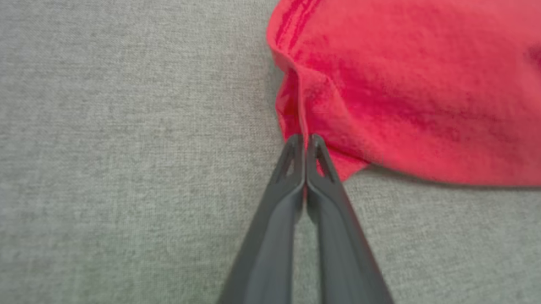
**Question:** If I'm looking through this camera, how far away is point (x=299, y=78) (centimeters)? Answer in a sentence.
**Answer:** Point (x=299, y=78) appears at a camera distance of 10.3cm.

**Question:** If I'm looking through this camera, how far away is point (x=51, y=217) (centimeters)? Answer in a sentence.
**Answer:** Point (x=51, y=217) appears at a camera distance of 9.1cm.

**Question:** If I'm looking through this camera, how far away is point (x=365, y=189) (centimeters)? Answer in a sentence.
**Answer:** Point (x=365, y=189) appears at a camera distance of 11.4cm.

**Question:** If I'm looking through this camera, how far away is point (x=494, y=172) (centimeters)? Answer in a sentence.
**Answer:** Point (x=494, y=172) appears at a camera distance of 11.8cm.

